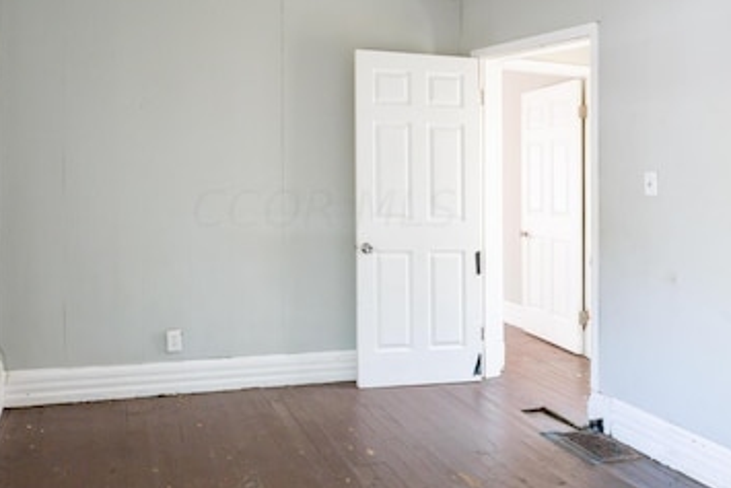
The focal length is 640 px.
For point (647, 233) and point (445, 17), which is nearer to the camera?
point (647, 233)

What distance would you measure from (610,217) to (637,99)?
61 cm

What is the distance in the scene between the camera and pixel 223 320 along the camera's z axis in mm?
3964

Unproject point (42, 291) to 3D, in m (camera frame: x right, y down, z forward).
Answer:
(-1.84, 0.27, 3.55)

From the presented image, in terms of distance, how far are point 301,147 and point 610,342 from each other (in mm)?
2117

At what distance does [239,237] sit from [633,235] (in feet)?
7.28

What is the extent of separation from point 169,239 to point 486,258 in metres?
2.08

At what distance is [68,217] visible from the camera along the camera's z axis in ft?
11.7

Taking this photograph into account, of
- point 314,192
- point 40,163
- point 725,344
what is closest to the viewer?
point 725,344

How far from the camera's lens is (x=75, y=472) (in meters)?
2.83

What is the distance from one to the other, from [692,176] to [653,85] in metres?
0.49

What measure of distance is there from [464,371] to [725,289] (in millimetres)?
1823

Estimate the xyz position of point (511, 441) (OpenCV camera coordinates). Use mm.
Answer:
(729, 994, 3382)

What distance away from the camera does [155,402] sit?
3.73m

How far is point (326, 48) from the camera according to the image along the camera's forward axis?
13.4ft

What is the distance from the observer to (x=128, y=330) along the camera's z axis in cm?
375

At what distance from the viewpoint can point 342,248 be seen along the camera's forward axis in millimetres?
4230

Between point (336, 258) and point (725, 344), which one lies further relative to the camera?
point (336, 258)

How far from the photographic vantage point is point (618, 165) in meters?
3.40

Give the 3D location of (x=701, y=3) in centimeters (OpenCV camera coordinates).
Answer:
(149, -108, 291)

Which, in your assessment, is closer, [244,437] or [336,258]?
[244,437]

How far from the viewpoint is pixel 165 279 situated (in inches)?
150

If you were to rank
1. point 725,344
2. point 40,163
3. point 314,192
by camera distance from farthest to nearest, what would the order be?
point 314,192, point 40,163, point 725,344
